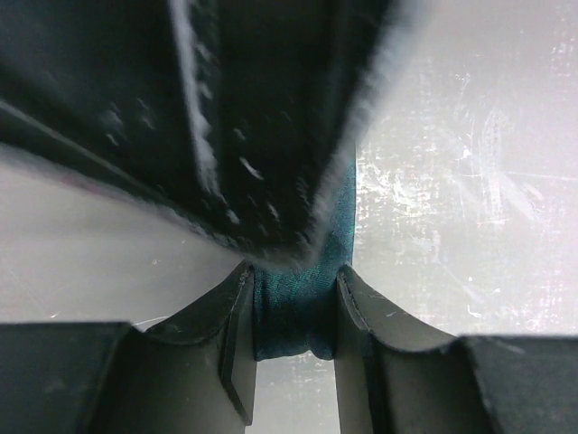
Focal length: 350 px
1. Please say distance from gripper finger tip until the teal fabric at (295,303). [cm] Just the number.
3.1
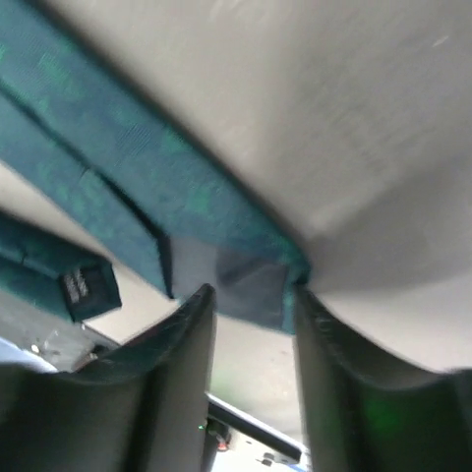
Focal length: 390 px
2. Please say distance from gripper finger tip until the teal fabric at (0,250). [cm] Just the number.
11.3
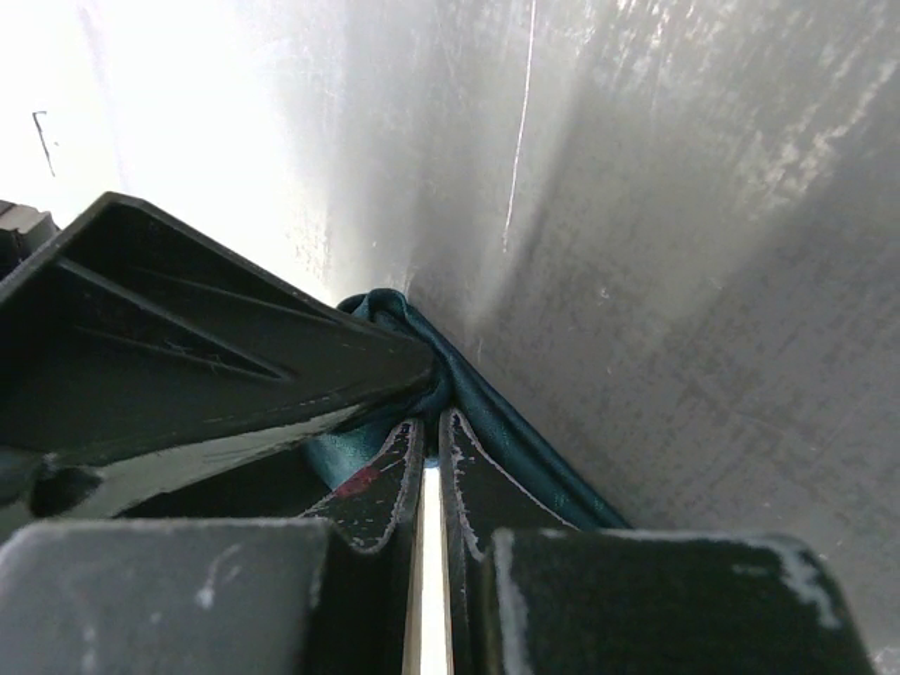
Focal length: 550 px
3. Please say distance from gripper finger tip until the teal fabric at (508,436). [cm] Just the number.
2.6
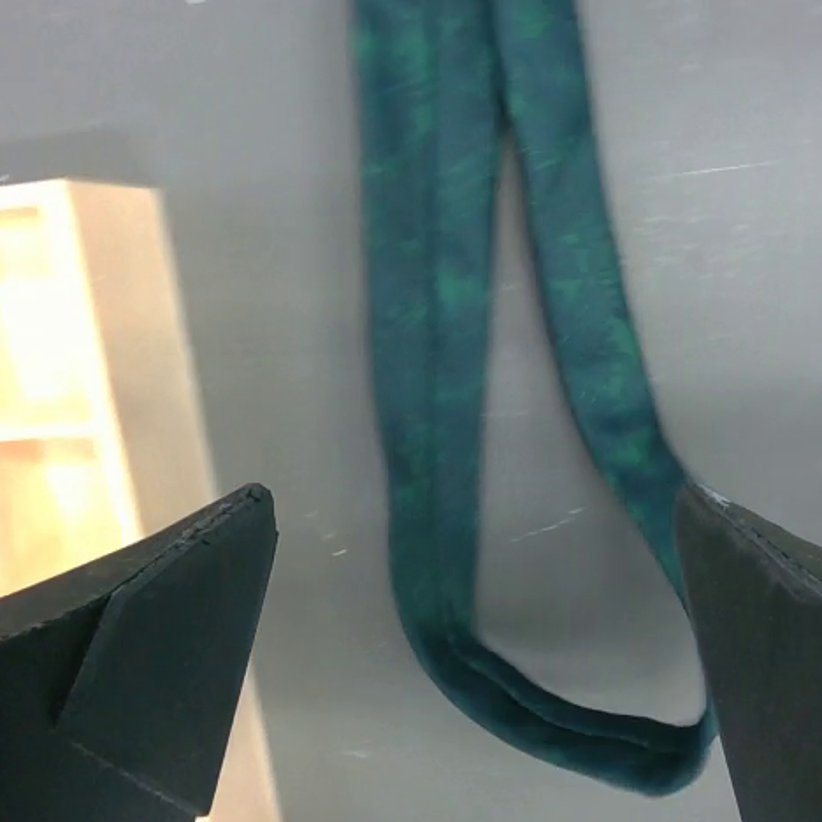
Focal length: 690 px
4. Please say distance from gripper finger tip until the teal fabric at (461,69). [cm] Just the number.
15.7
